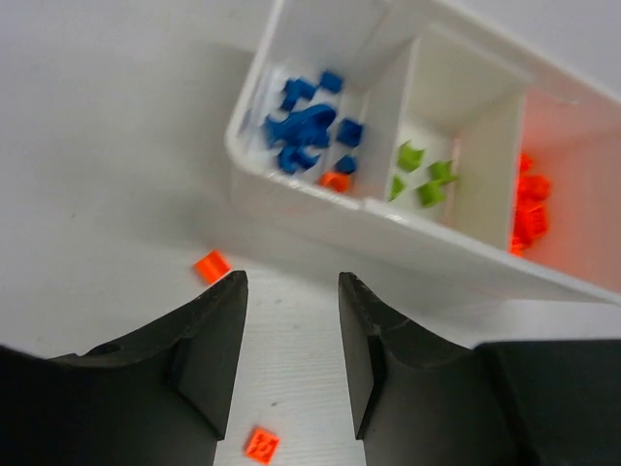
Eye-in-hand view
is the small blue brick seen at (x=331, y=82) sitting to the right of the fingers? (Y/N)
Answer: Y.
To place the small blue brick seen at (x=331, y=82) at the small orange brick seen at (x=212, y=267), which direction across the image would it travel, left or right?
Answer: Left.
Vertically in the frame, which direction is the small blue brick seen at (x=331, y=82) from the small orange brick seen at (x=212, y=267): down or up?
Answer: Up.
